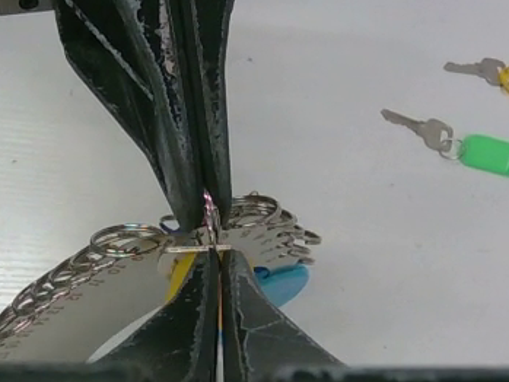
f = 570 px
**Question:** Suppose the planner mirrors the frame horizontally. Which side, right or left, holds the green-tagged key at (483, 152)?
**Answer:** Left

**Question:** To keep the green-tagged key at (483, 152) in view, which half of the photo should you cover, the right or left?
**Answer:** Left

